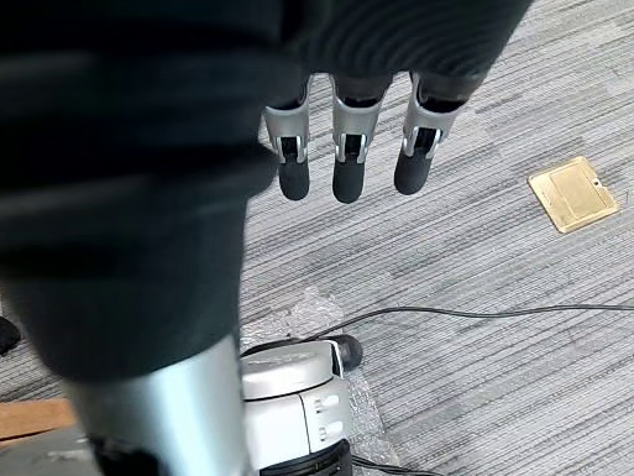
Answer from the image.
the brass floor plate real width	12.4 cm.
